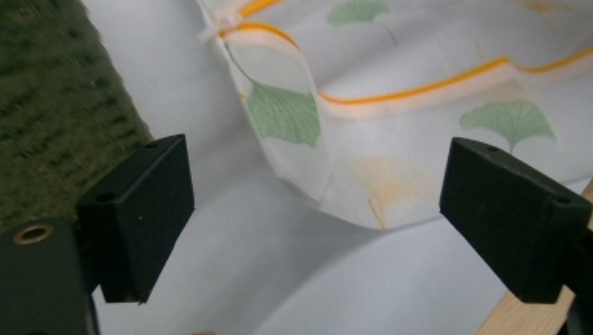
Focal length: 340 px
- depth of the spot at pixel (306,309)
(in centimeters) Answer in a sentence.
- Seen from the camera, the spot at pixel (306,309) lies at a depth of 14.7 cm.
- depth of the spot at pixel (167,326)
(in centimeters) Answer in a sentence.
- Seen from the camera, the spot at pixel (167,326) lies at a depth of 14.0 cm.
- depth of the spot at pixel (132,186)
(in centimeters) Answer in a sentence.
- Seen from the camera, the spot at pixel (132,186) lies at a depth of 7.5 cm.
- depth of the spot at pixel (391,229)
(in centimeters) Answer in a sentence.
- Seen from the camera, the spot at pixel (391,229) lies at a depth of 17.0 cm.
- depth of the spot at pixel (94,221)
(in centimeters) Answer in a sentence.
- Seen from the camera, the spot at pixel (94,221) lies at a depth of 7.0 cm.
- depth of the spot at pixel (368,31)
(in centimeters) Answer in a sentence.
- Seen from the camera, the spot at pixel (368,31) lies at a depth of 24.4 cm.
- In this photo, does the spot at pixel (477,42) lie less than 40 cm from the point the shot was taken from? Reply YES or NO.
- YES
